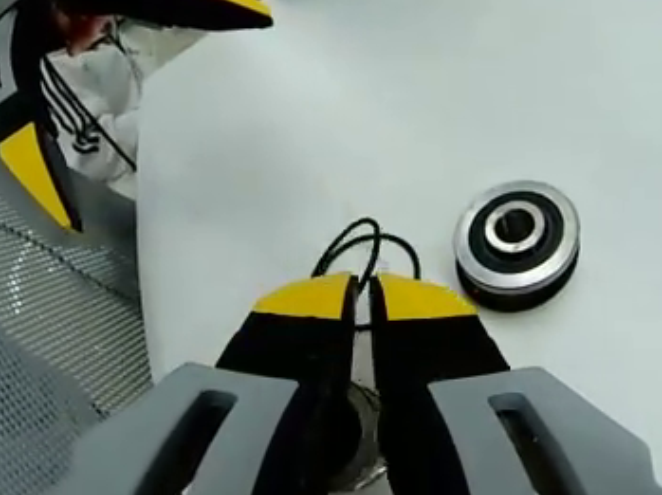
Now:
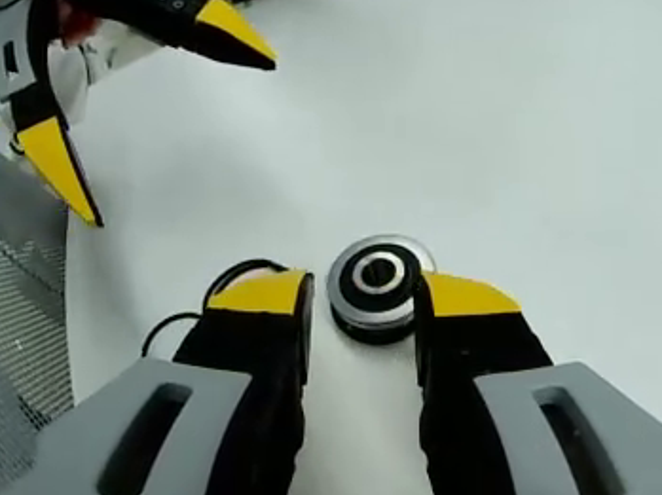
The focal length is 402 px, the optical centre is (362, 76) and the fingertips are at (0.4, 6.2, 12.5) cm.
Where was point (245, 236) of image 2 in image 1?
[335, 210]
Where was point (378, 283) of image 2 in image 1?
[515, 238]
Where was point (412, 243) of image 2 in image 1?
[548, 190]
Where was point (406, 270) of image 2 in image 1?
[546, 219]
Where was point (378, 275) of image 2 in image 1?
[514, 230]
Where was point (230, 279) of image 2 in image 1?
[332, 257]
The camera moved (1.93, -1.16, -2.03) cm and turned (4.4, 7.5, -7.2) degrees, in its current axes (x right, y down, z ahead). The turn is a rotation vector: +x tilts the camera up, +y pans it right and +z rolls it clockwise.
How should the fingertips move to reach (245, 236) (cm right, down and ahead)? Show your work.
Match in image 1: (335, 210)
Lens distortion: too large to triangulate
Estimated depth ≈ 19.2 cm
Right of the camera ≈ -6.1 cm
Down from the camera ≈ 8.3 cm
Offset = (right, down, depth) - fingertips = (-6.1, 8.3, 19.2) - (0.4, 6.2, 12.5) = (-6.5, 2.1, 6.7) cm
Between the fingers? no
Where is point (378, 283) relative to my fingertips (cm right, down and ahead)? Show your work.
Match in image 1: (515, 238)
Lens distortion: too large to triangulate
Estimated depth ≈ 13.4 cm
Right of the camera ≈ 0.6 cm
Down from the camera ≈ 7.6 cm
Offset = (right, down, depth) - fingertips = (0.6, 7.6, 13.4) - (0.4, 6.2, 12.5) = (0.2, 1.4, 0.9) cm
Between the fingers? maybe
